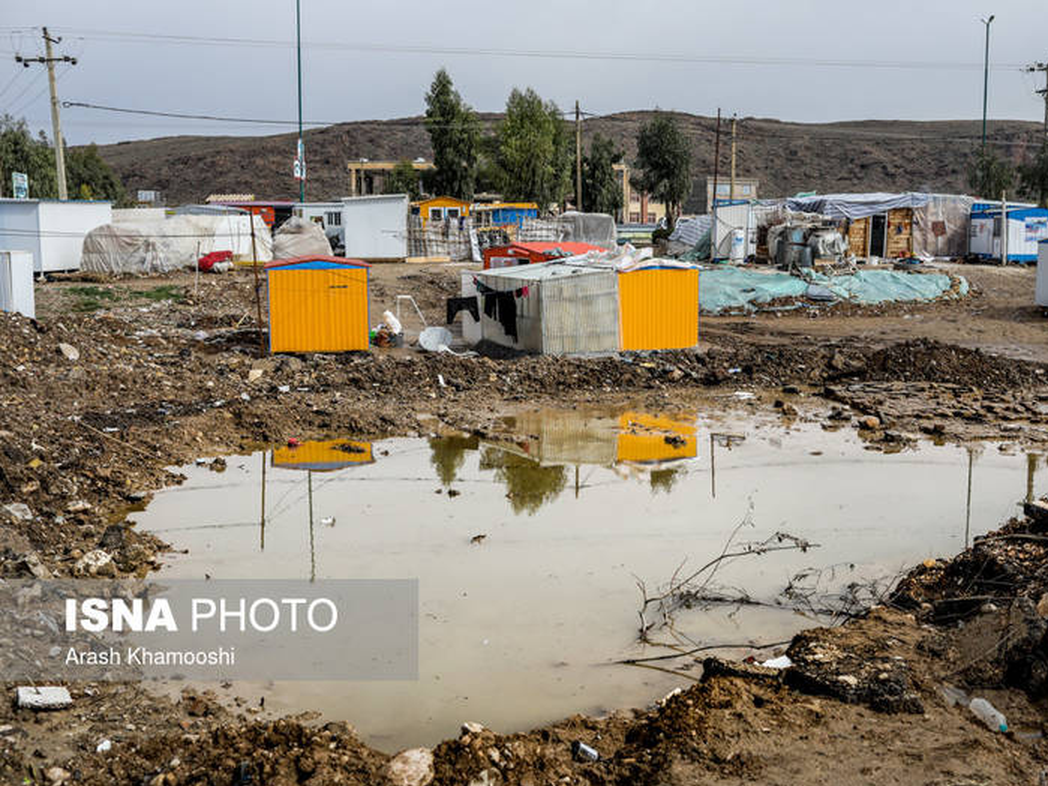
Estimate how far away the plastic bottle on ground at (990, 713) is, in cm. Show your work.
Edges: (970, 700), (1007, 730)
Actual size ~ 28.7 cm
Size in pixels = sqrt((1007 - 970)**2 + (730 - 700)**2) = 48 px
Focal length ~ 1060 px
Depth = focal length * actual size / size in pixels = 1060 * 28.7 / 48 = 633.8 cm
